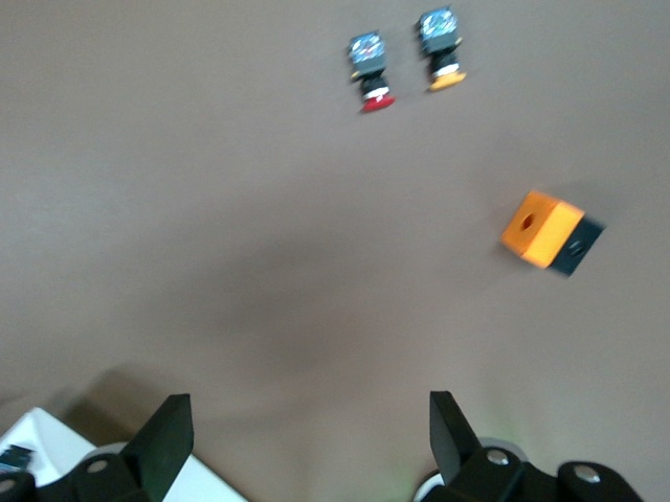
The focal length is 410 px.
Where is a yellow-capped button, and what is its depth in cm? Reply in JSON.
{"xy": [442, 47], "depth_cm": 43.7}
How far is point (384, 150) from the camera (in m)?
0.500
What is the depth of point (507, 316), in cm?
57.2
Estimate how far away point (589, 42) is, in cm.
46.0
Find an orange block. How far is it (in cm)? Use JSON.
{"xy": [541, 226], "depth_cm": 46.0}
